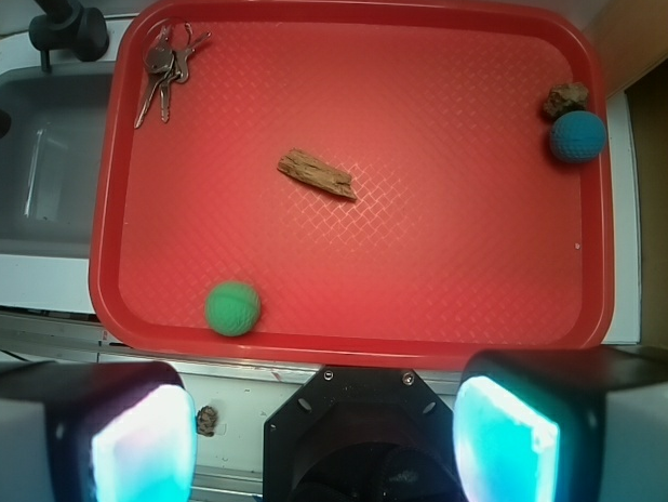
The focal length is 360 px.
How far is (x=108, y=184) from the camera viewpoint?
0.956ft

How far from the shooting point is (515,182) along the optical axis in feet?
1.032

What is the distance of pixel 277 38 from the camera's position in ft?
1.050

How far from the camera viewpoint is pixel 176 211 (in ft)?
0.987

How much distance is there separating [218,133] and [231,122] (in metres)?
0.015

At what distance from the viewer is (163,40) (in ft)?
1.044

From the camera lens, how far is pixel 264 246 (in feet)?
0.987

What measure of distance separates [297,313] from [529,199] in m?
0.223

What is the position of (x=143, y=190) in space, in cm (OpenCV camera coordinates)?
(-16.8, -5.3, 30.2)

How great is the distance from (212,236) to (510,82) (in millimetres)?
302

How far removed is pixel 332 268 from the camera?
0.301 m

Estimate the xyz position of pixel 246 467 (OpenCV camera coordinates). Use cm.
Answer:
(-7.4, 18.5, 29.1)

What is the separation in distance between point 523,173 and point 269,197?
22.3cm

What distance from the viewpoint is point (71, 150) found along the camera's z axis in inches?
12.64

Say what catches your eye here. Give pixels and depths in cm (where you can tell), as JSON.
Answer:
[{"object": "blue ball", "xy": [576, 136], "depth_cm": 29.0}, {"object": "silver keys", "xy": [164, 67], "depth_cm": 31.2}, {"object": "green ball", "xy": [235, 308], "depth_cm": 27.1}, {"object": "small rock", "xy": [566, 97], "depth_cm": 30.3}, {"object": "red tray", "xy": [342, 347]}]
